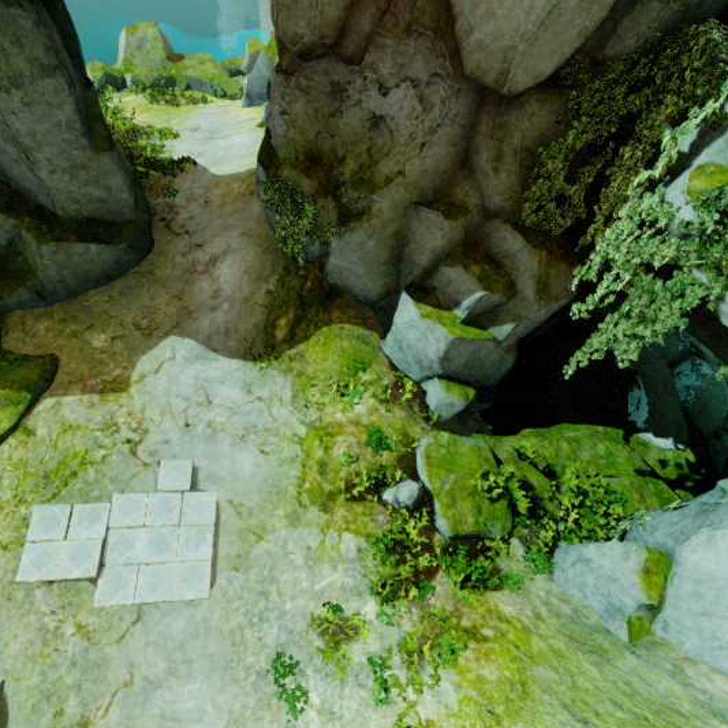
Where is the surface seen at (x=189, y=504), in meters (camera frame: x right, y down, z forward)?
(-4.29, 3.43, 10.40)

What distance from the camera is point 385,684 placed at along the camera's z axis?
8.86 m

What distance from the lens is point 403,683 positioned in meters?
8.82

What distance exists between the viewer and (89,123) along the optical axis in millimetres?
11145

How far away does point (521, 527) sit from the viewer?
38.0ft

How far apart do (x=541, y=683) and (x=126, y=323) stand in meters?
13.1

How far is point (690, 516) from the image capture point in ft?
30.4

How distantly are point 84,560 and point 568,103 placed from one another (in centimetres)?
1404

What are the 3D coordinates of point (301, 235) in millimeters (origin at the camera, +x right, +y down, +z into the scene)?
(-1636, -3289, 11150)

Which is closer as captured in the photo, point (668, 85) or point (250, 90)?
point (668, 85)

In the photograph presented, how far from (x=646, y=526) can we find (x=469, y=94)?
1022 centimetres

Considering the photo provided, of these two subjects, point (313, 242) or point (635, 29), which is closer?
point (635, 29)

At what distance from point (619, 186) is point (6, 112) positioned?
13354 millimetres

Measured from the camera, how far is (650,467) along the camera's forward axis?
46.4 feet

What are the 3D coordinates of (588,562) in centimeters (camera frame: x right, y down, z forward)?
(471, 419, 947)

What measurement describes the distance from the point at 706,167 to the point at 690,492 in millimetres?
10863

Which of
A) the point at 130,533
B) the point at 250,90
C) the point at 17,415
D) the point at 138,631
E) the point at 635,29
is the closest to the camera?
the point at 635,29

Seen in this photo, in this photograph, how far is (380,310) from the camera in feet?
40.0

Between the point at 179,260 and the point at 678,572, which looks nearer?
the point at 678,572

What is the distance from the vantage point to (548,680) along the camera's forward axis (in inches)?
313

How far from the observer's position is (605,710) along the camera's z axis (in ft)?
23.4

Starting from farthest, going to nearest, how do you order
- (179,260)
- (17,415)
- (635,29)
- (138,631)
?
1. (179,260)
2. (17,415)
3. (138,631)
4. (635,29)

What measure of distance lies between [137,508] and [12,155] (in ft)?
30.2
